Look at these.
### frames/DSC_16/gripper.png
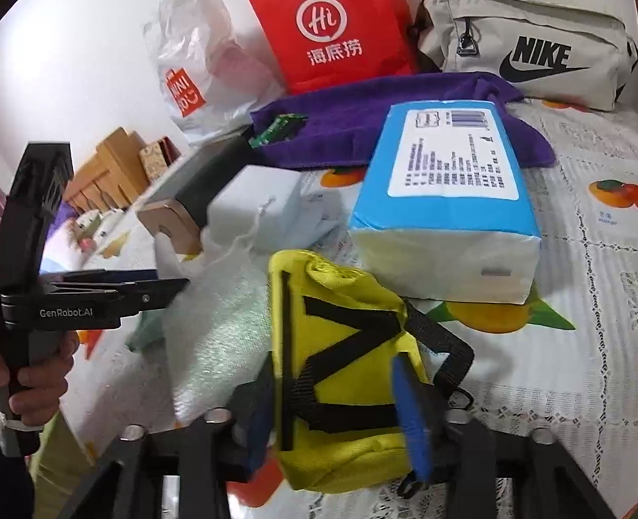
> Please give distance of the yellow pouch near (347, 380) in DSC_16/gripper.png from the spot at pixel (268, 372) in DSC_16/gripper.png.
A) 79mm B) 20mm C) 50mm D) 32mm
D) 32mm
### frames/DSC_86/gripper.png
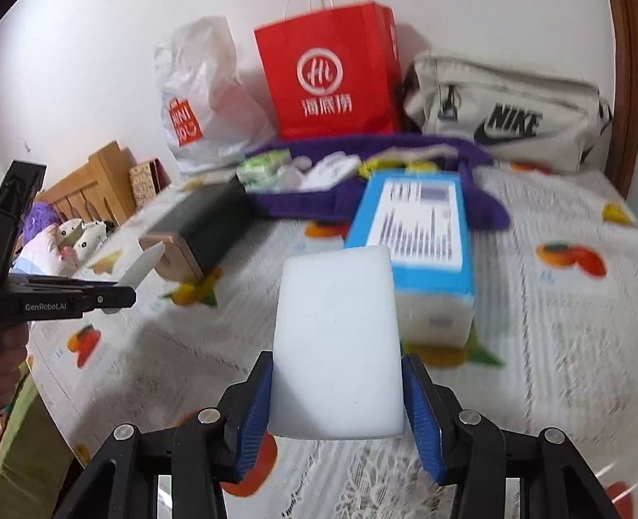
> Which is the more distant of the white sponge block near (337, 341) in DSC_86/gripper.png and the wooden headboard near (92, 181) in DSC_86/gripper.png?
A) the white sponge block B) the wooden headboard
B) the wooden headboard
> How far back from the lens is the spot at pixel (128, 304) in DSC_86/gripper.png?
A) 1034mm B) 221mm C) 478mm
B) 221mm
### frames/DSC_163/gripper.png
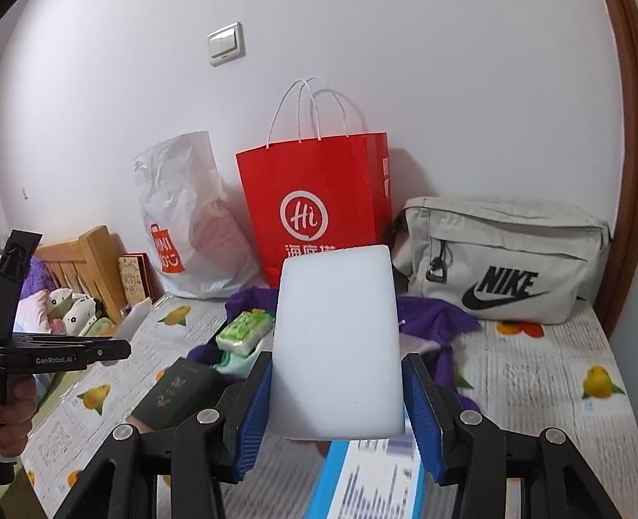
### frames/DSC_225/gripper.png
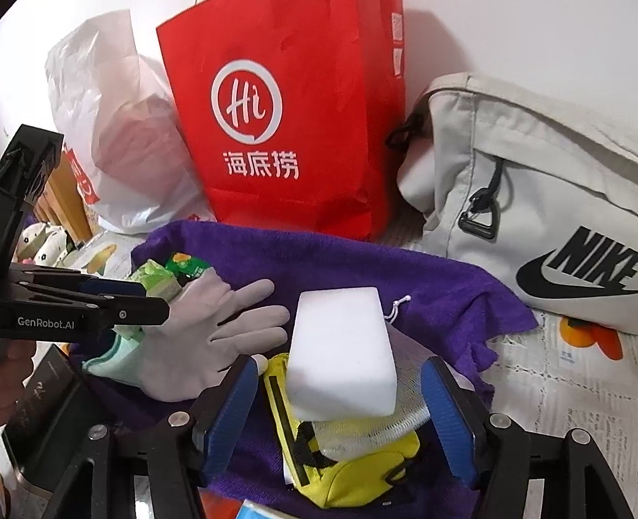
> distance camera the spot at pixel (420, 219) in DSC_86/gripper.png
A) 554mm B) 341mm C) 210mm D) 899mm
C) 210mm
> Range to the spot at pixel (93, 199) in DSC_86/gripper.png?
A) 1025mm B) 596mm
A) 1025mm
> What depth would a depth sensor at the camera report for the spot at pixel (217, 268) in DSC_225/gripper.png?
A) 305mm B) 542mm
A) 305mm
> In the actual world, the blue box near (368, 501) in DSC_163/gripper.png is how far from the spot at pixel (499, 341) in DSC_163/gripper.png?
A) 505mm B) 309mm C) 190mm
B) 309mm
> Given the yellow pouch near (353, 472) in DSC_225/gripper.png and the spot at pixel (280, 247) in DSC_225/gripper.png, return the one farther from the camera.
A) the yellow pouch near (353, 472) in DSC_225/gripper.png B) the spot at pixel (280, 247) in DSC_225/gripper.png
B) the spot at pixel (280, 247) in DSC_225/gripper.png
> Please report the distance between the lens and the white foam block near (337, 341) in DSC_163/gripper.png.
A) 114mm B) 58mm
A) 114mm
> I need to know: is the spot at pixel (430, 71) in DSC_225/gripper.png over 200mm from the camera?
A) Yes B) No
A) Yes
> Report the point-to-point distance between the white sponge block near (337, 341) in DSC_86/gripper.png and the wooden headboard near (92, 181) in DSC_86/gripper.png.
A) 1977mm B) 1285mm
B) 1285mm
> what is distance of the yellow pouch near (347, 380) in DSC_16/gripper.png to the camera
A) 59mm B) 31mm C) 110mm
C) 110mm
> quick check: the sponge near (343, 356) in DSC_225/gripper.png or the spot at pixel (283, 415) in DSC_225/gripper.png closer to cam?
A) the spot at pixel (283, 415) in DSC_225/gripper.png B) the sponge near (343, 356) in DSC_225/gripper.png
B) the sponge near (343, 356) in DSC_225/gripper.png
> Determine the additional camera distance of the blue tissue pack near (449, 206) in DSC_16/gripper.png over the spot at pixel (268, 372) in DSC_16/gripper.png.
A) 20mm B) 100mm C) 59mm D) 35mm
A) 20mm
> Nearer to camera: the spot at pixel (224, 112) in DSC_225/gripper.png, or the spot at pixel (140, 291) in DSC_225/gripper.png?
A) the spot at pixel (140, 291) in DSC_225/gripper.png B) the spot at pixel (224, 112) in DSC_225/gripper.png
A) the spot at pixel (140, 291) in DSC_225/gripper.png
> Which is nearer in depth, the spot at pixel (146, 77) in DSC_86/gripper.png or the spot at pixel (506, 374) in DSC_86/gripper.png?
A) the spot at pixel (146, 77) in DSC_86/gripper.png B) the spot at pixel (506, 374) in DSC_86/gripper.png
B) the spot at pixel (506, 374) in DSC_86/gripper.png
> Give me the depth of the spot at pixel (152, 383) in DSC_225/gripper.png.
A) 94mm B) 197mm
B) 197mm
